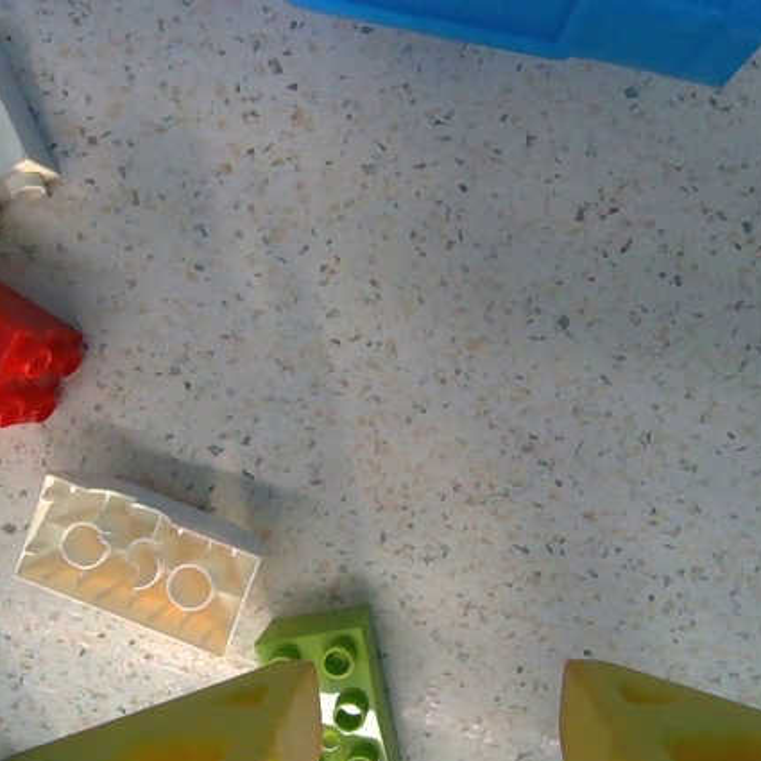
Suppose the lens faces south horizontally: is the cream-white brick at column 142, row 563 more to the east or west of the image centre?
East.
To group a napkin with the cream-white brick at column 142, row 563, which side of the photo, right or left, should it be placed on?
Left.
